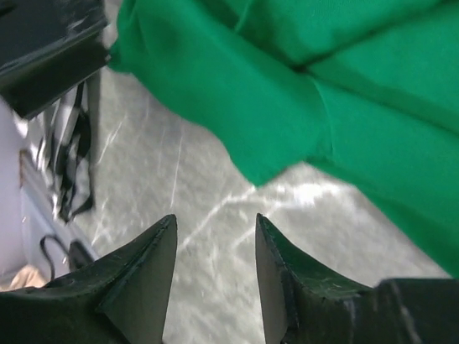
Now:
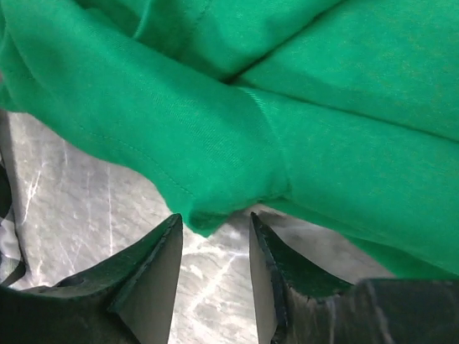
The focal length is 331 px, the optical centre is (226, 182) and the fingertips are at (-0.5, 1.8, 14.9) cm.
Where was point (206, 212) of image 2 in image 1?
[264, 166]
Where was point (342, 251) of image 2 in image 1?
[362, 207]
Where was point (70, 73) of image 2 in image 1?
[178, 51]
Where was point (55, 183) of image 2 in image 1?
[133, 134]
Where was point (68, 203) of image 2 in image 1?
[141, 151]
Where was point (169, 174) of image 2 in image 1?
[239, 134]
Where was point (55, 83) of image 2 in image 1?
[164, 57]
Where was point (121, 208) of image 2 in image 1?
[188, 160]
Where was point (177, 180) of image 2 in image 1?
[244, 140]
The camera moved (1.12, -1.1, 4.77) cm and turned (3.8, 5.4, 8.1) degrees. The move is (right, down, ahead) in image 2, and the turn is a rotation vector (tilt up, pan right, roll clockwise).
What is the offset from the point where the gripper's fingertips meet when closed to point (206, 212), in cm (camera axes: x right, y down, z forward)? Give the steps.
In image 1: (264, 166)
Lens distortion: small
Without the rotation = (264, 166) rotated by (-3.8, -5.4, -8.1) degrees = (232, 185)
Parallax in y = 185 - 212 = -27 px
Pixels from centre = 185 - 182 = 3 px
Depth = (focal length × move down - pixels from centre × move ahead) / parallax = (331 × (-1.1) - 3 × 4.77) / (-27) = (-364.1 - 14.31) / (-27) = -378.41 / (-27) = 14.0 cm
Right of the camera = (x - centre x) × depth / focal length = (206 - 226) × 14.0 / 331 = -0.8 cm
Down from the camera = (y - centre y) × depth / focal length = (212 - 182) × 14.0 / 331 = 1.3 cm
From the fingertips = (right, down, depth) - fingertips = (-0.8, 1.3, 14.0) - (-0.5, 1.8, 14.9) = (-0.3, -0.5, -0.9) cm
Between the fingers? maybe
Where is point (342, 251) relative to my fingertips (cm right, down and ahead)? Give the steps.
In image 1: (362, 207)
Lens distortion: small
Without the rotation = (362, 207) rotated by (-3.8, -5.4, -8.1) degrees = (331, 211)
Parallax in y = 211 - 251 = -40 px
Pixels from centre = 211 - 182 = 29 px
Depth = (focal length × move down - pixels from centre × move ahead) / parallax = (331 × (-1.1) - 29 × 4.77) / (-40) = (-364.1 - 138.33) / (-40) = -502.43 / (-40) = 12.6 cm
Right of the camera = (x - centre x) × depth / focal length = (342 - 226) × 12.6 / 331 = 4.4 cm
Down from the camera = (y - centre y) × depth / focal length = (251 - 182) × 12.6 / 331 = 2.6 cm
From the fingertips = (right, down, depth) - fingertips = (4.4, 2.6, 12.6) - (-0.5, 1.8, 14.9) = (4.9, 0.8, -2.3) cm
Between the fingers? no
